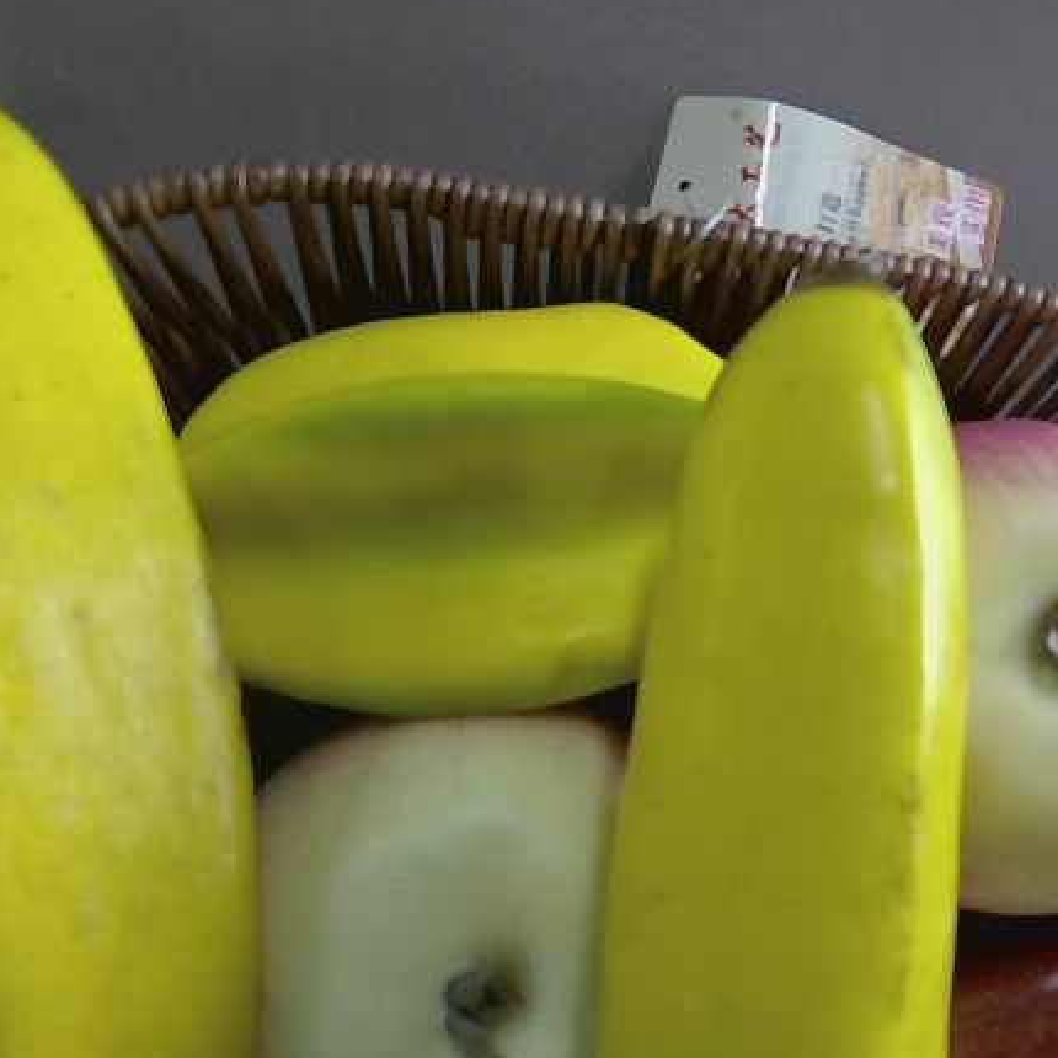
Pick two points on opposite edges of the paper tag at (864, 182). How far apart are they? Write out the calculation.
True size ≈ 7.2 cm
Opposite edges: (665, 147), (999, 207)
Apparent size = √((999 − 665)² + (207 − 147)²) = 339 px
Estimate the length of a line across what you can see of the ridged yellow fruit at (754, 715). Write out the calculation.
True size ≈ 3.7 cm
Opposite edges: (637, 710), (959, 724)
Apparent size = √((959 − 637)² + (724 − 710)²) = 322 px
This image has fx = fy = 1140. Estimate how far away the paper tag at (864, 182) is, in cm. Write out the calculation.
Depth = focal length × true size ÷ apparent size = 1140 × 7.2 ÷ 339 = 24.2 cm
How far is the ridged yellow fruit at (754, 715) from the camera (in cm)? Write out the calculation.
Depth = focal length × true size ÷ apparent size = 1140 × 3.7 ÷ 322 = 13.1 cm
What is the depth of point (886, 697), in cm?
12.5
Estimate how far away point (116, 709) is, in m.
0.135
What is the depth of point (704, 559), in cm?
13.6
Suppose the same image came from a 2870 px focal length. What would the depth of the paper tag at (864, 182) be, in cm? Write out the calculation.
Depth = focal length × true size ÷ apparent size = 2870 × 7.2 ÷ 339 = 61.0 cm
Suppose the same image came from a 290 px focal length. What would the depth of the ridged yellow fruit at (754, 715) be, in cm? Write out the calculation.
Depth = focal length × true size ÷ apparent size = 290 × 3.7 ÷ 322 = 3.3 cm
